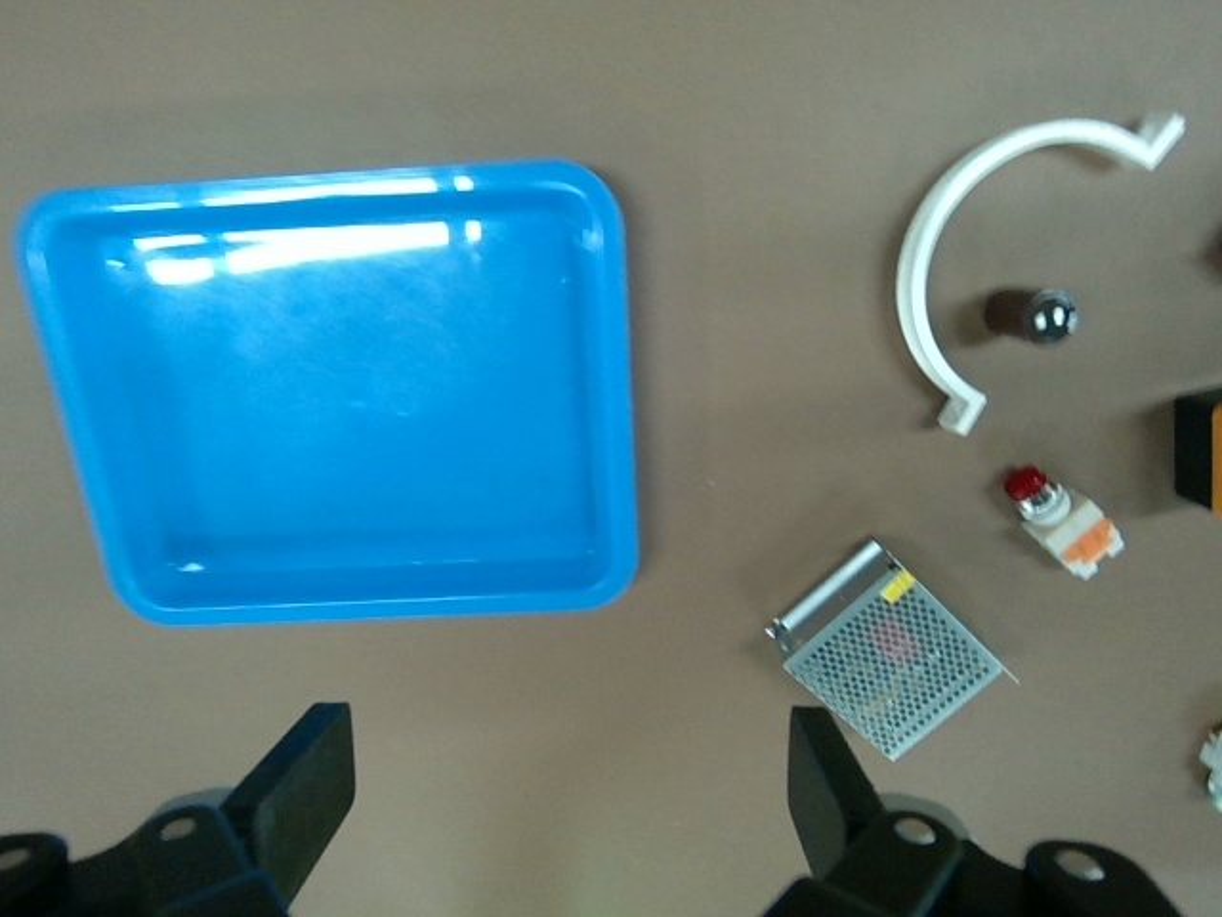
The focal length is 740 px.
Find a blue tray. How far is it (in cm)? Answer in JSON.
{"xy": [621, 383], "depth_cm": 42.7}
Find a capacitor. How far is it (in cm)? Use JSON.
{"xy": [1032, 318], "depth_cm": 40.1}
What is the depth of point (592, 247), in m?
0.409
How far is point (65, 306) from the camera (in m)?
0.420
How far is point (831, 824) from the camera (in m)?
0.119
